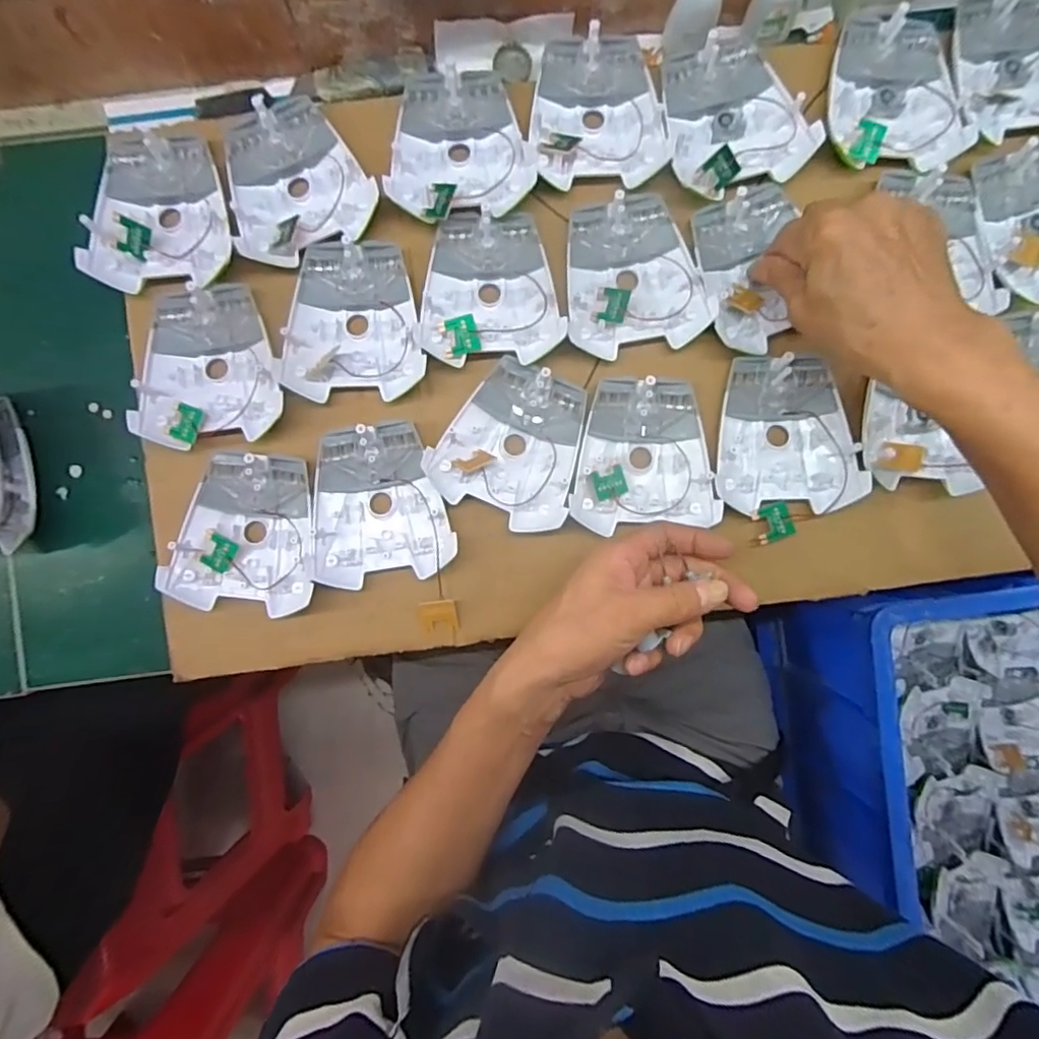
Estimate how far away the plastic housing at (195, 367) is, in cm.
40.4
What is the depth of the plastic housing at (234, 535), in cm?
40.7
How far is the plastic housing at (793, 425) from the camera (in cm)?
41.4
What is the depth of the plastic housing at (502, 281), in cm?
41.0
